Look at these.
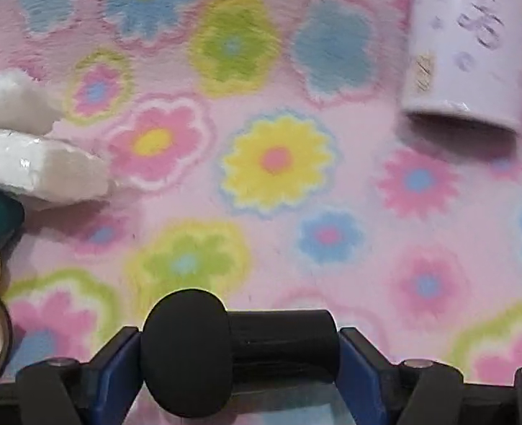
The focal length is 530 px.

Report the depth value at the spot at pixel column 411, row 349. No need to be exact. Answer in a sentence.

From the viewpoint of this photo, the spot at pixel column 411, row 349 is 18 centimetres away.

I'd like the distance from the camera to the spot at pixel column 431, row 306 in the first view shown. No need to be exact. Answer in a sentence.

The spot at pixel column 431, row 306 in the first view shown sits 19 centimetres from the camera.

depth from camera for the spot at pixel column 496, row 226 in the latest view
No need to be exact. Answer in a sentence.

The camera depth at the spot at pixel column 496, row 226 in the latest view is 21 centimetres.

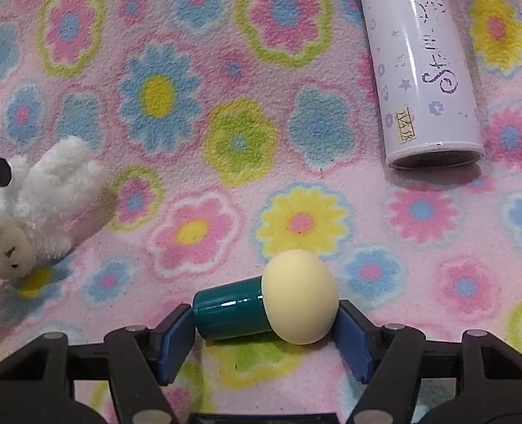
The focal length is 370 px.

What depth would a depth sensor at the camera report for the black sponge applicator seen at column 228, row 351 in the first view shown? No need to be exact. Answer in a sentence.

From where the picture was taken, the black sponge applicator seen at column 228, row 351 in the first view shown is about 13 centimetres away.

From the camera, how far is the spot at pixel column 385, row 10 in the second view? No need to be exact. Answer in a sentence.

The spot at pixel column 385, row 10 in the second view sits 21 centimetres from the camera.

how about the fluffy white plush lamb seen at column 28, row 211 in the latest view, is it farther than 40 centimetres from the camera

no

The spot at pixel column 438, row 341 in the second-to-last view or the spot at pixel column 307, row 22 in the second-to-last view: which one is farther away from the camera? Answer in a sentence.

Of the two, the spot at pixel column 438, row 341 in the second-to-last view and the spot at pixel column 307, row 22 in the second-to-last view, the farther is the spot at pixel column 307, row 22 in the second-to-last view.

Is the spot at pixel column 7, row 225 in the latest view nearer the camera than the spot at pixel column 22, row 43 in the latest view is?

yes

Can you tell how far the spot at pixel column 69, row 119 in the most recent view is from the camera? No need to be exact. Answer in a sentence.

From where the picture was taken, the spot at pixel column 69, row 119 in the most recent view is about 26 centimetres away.

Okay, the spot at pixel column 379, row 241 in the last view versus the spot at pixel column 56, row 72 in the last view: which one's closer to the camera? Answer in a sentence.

Of the spot at pixel column 379, row 241 in the last view and the spot at pixel column 56, row 72 in the last view, the shallower in depth is the spot at pixel column 379, row 241 in the last view.

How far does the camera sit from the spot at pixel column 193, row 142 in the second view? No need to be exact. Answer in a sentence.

The spot at pixel column 193, row 142 in the second view is at a depth of 26 centimetres.

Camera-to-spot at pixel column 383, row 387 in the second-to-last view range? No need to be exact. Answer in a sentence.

The image puts the spot at pixel column 383, row 387 in the second-to-last view at a depth of 10 centimetres.

